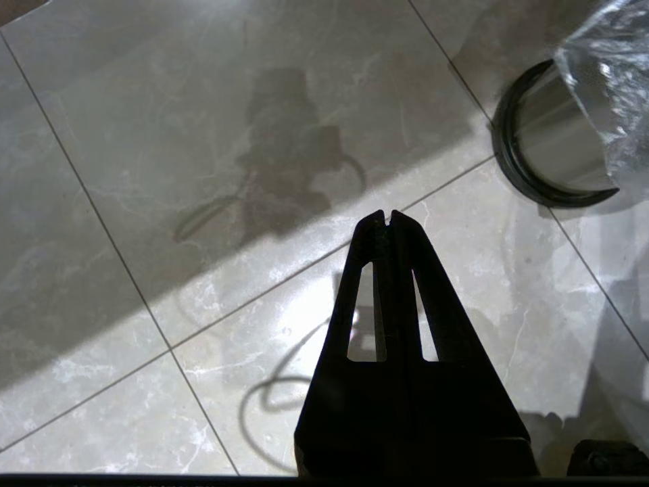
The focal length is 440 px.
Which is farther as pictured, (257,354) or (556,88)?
(257,354)

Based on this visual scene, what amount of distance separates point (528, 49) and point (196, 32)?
549mm

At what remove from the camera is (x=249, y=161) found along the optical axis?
70.8 centimetres

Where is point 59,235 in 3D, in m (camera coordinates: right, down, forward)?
(-0.413, -0.013, 0.712)

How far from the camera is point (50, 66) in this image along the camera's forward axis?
75.5cm

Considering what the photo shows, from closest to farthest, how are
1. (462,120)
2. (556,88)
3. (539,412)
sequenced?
(556,88)
(539,412)
(462,120)

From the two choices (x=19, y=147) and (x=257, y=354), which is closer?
(x=257, y=354)

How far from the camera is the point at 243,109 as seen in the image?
0.721 meters

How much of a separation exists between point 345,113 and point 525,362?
474mm

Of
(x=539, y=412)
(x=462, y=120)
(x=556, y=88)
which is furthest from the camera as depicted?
(x=462, y=120)

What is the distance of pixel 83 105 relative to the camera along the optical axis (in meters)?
0.740

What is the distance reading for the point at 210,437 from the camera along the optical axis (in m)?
0.654

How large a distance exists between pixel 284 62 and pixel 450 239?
394 millimetres

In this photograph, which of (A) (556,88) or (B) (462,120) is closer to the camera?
(A) (556,88)

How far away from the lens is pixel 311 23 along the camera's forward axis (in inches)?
29.01

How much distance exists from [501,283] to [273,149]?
0.411 metres

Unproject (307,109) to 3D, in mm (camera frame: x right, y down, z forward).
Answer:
(-27, -215, 715)

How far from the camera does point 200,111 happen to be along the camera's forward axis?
72.5 centimetres

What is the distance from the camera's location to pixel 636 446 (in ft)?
1.964

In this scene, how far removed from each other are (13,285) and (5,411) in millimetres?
191

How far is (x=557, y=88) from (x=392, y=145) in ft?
0.820

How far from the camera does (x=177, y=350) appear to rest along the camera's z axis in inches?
26.51

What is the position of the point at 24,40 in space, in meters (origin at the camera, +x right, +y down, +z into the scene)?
(-0.500, -0.338, 0.766)
